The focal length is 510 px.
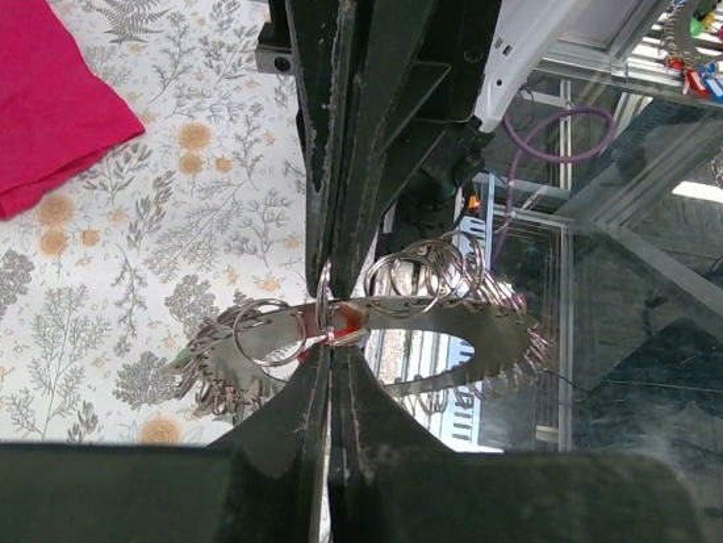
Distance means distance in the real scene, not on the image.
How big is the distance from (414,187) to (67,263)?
1.292ft

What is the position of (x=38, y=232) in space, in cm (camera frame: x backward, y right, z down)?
(-55.3, -35.9, -4.4)

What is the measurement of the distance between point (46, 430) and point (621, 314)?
62.9 centimetres

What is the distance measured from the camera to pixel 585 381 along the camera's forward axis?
56.2 cm

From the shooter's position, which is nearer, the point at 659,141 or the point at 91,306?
the point at 91,306

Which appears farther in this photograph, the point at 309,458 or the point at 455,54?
the point at 455,54

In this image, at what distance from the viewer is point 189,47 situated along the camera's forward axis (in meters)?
0.682

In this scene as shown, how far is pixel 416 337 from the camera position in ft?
1.836

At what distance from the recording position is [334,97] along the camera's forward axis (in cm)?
12.6

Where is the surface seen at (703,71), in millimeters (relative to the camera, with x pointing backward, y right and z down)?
(-768, 498, -290)

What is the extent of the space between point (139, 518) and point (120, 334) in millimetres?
547

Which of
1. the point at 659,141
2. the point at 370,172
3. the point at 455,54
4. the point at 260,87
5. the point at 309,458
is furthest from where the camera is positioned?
the point at 659,141

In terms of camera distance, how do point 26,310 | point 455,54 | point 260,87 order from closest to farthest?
point 455,54 < point 26,310 < point 260,87

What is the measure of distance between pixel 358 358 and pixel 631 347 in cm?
55.6

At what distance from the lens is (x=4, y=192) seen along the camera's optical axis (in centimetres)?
54.5

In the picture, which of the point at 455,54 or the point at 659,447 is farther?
the point at 659,447

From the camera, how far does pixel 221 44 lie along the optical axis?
69.1cm

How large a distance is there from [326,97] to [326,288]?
48mm

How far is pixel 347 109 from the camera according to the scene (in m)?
0.127

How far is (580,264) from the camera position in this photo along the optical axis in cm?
62.3

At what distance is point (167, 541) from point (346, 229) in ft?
0.344

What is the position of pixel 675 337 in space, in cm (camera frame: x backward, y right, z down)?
(-59.9, 36.3, 7.6)

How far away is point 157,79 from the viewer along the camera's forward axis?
65.5cm
